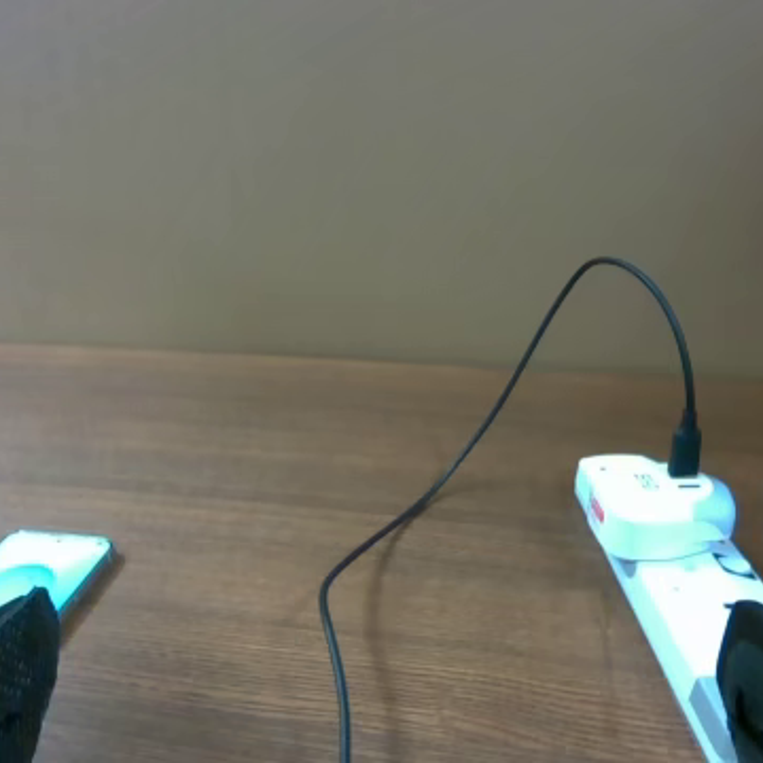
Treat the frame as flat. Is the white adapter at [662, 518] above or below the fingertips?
above
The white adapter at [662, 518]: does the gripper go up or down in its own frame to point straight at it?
down
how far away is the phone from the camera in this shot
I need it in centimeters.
~37.6 centimeters
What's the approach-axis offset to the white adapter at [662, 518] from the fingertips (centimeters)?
~21.4 centimeters
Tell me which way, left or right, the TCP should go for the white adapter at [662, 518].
right
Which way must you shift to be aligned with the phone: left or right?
left
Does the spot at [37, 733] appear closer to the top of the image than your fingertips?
no
